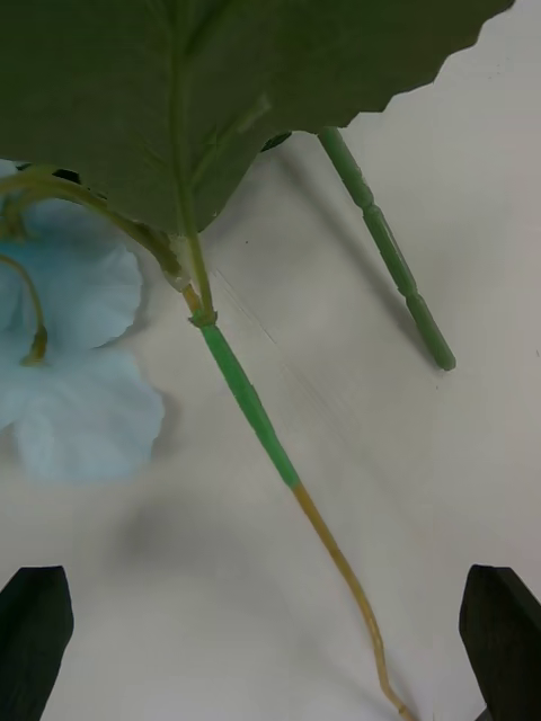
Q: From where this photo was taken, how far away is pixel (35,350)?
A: 0.121m from the camera.
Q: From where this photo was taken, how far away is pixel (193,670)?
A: 0.150m from the camera.
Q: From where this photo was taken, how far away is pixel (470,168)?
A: 0.151m from the camera.
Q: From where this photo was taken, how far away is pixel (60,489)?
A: 0.129m from the camera.
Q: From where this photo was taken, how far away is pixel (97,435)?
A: 0.130m from the camera.
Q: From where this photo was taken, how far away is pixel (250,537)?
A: 0.148m from the camera.
